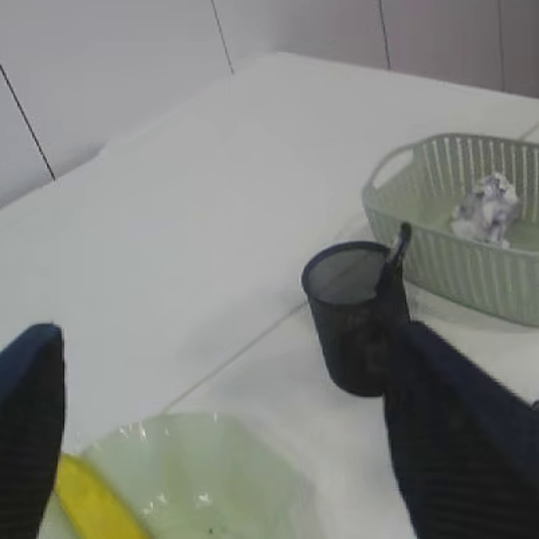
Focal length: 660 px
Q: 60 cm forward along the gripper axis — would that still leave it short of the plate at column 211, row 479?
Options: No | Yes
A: No
